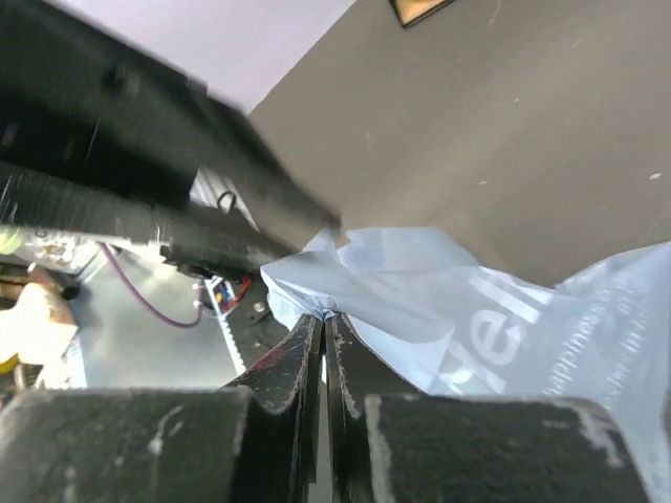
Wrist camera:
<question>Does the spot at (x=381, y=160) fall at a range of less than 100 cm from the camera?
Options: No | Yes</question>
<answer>Yes</answer>
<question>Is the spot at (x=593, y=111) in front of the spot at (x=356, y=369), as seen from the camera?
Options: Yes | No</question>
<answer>No</answer>
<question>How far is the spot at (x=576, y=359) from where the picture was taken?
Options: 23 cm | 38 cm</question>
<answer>38 cm</answer>
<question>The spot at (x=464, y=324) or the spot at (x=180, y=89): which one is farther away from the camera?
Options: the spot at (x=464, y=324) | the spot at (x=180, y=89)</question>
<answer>the spot at (x=464, y=324)</answer>
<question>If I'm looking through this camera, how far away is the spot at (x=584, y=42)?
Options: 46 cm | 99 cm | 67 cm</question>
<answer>46 cm</answer>
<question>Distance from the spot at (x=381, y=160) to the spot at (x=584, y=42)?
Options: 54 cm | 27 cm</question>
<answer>27 cm</answer>
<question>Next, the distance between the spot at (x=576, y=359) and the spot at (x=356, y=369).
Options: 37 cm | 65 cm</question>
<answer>37 cm</answer>
